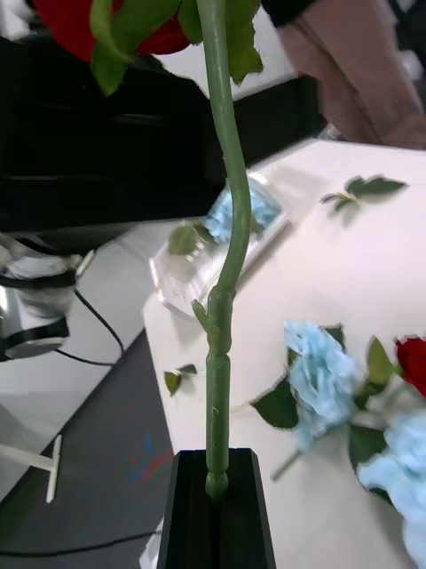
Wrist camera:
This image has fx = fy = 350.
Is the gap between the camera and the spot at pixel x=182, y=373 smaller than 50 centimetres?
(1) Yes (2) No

2

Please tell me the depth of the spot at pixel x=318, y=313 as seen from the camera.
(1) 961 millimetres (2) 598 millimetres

2

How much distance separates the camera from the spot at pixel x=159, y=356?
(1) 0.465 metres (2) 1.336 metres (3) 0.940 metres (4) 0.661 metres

3

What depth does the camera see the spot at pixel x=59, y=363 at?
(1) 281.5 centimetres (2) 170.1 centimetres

1

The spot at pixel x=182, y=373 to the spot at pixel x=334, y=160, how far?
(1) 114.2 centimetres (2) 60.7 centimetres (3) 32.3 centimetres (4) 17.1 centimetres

2

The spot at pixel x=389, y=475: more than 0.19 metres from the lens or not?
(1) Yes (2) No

1

